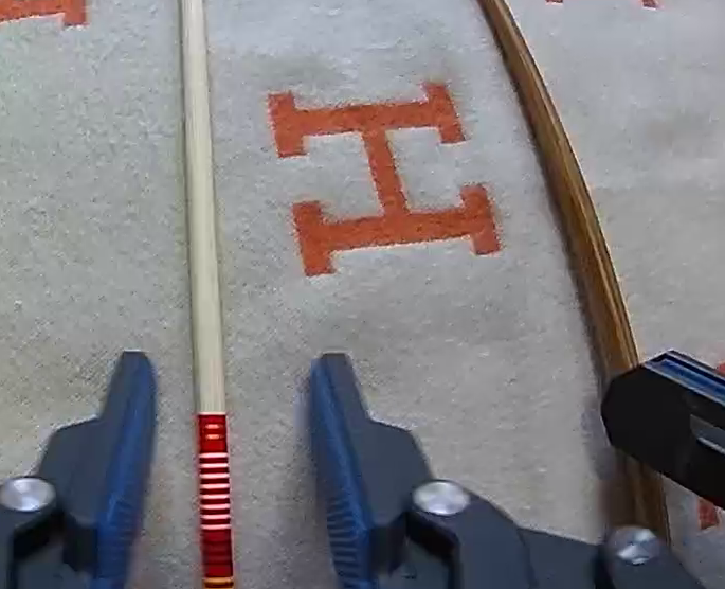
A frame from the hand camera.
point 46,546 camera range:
0.072 metres
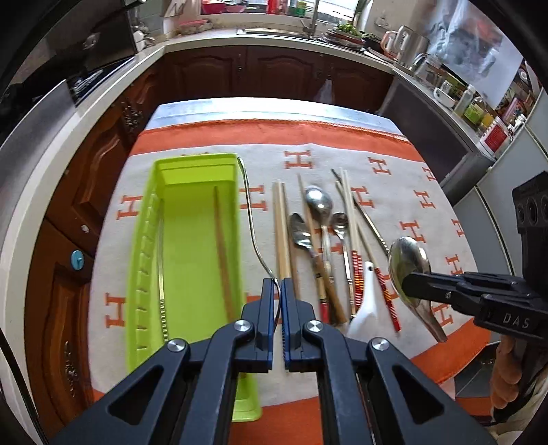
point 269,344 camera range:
0.076 metres
